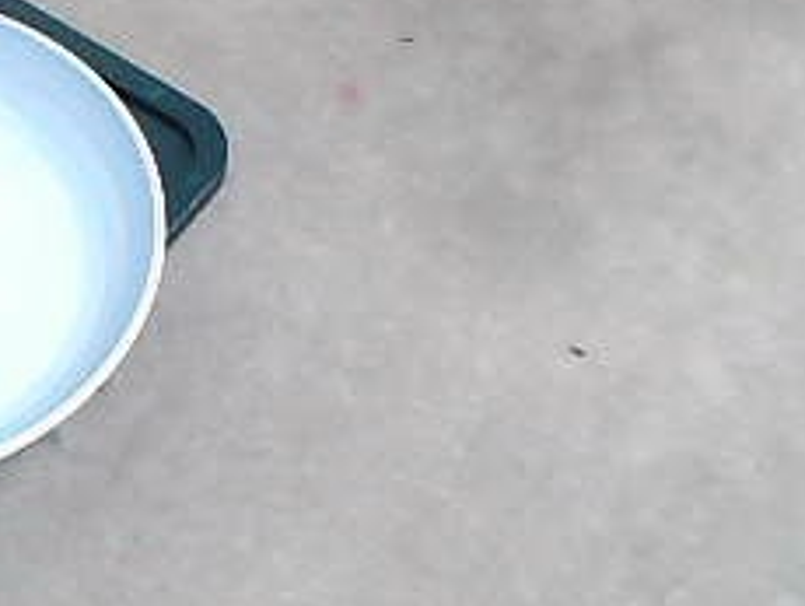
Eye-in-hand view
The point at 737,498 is 0.0 inches above the table.
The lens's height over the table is 17.7 inches.
